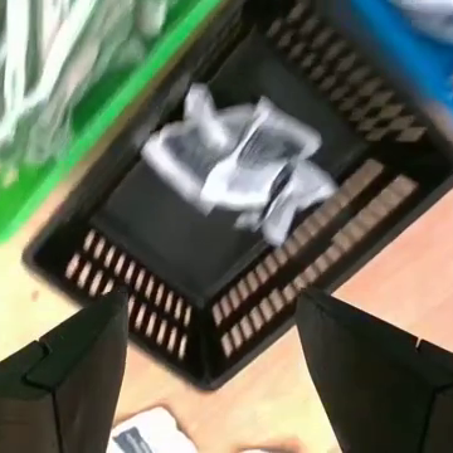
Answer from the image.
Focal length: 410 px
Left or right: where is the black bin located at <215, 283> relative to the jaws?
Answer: right
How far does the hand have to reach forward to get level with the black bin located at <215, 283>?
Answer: 4.5 inches
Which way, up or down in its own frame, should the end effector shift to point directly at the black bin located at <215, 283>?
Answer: down
